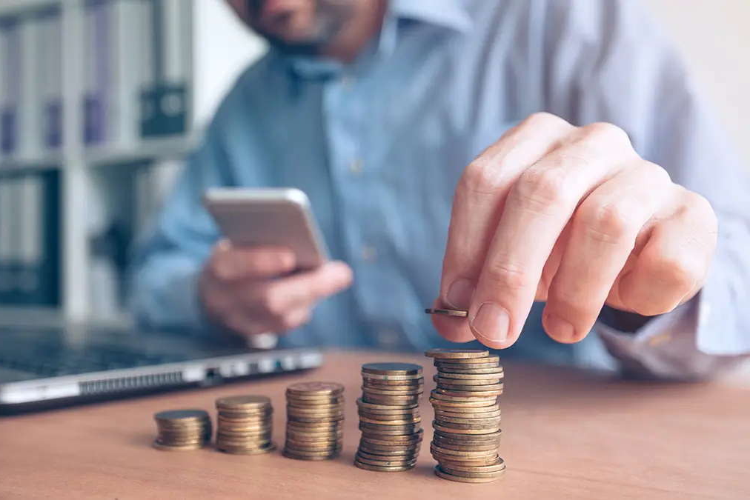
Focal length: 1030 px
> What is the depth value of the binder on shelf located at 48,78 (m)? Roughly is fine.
2.1 m
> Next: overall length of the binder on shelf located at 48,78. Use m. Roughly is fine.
0.3 m
